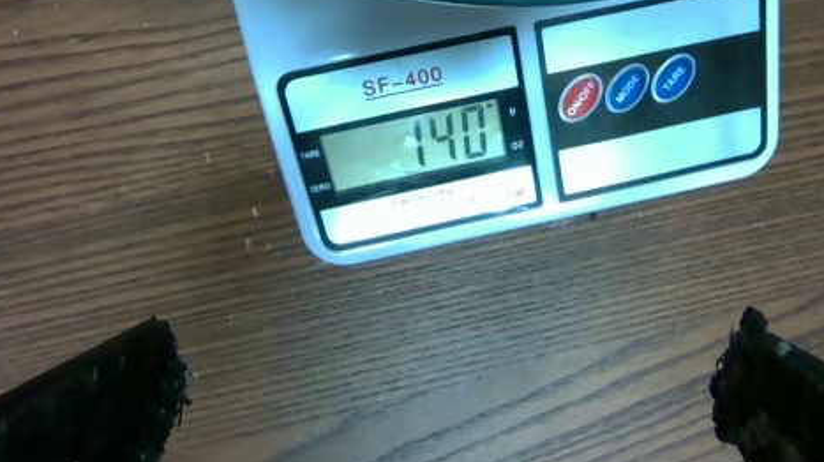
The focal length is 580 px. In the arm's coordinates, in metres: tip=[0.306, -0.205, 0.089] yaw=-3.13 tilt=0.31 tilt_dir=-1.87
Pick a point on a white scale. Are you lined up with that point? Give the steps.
White scale: pixel (473, 122)
Where the gripper would land: (435, 217)
Error right in the image ≈ 0.011 m
Error up in the image ≈ 0.030 m
Image right, in the arm's axes = (cos(yaw), sin(yaw)) = (cos(-3.13), sin(-3.13)) = (-1.000, -0.012)
Image up, in the arm's axes = (-sin(yaw), cos(yaw)) = (0.012, -1.000)
Move = error right * image right + error up * image up = 0.011 * (-1.000, -0.012) + 0.030 * (0.012, -1.000) = (-0.011, -0.030) m
Target = tip + move = (0.306, -0.205) + (-0.011, -0.030) = (0.295, -0.235) m
Length of the move = sqrt((-0.011)^2 + (-0.030)^2) = 0.032 m
Lined up (within 0.02 m)? 0.032 >= 0.02, so no
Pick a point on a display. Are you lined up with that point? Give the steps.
Display: pixel (443, 140)
Where the gripper would land: (435, 217)
Error right in the image ≈ 0.002 m
Error up in the image ≈ 0.025 m
Image right, in the arm's axes = (cos(yaw), sin(yaw)) = (cos(-3.13), sin(-3.13)) = (-1.000, -0.012)
Image up, in the arm's axes = (-sin(yaw), cos(yaw)) = (0.012, -1.000)
Move = error right * image right + error up * image up = 0.002 * (-1.000, -0.012) + 0.025 * (0.012, -1.000) = (-0.002, -0.025) m
Target = tip + move = (0.306, -0.205) + (-0.002, -0.025) = (0.304, -0.230) m
Length of the move = sqrt((-0.002)^2 + (-0.025)^2) = 0.025 m
Lined up (within 0.02 m)? 0.025 >= 0.02, so no
